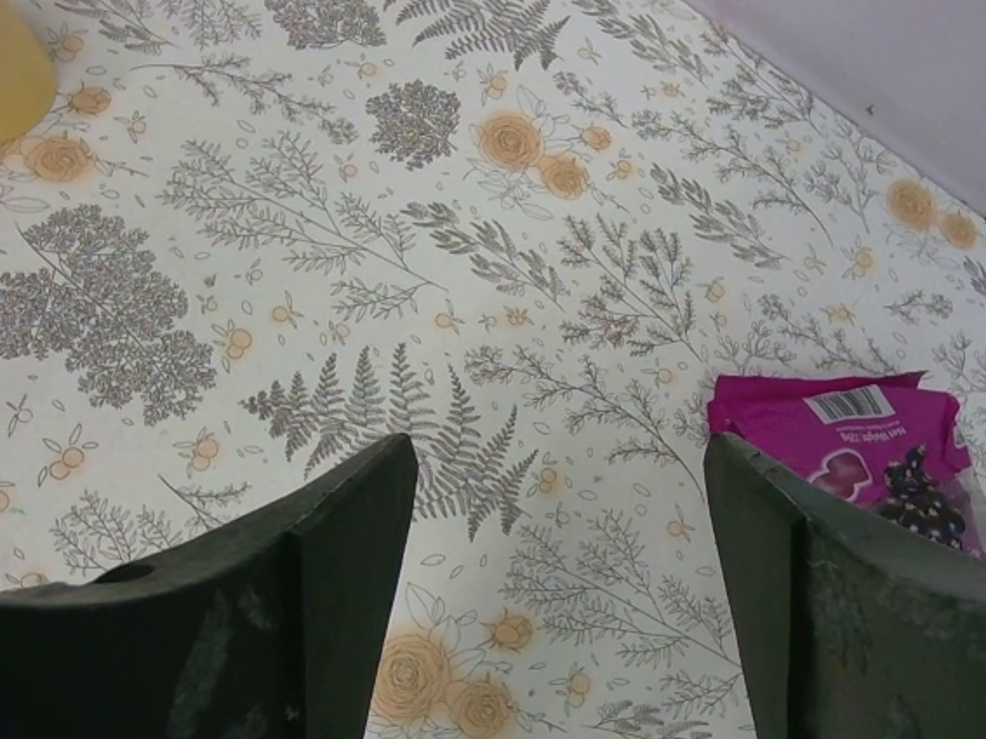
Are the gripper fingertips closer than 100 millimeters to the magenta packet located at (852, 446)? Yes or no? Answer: no
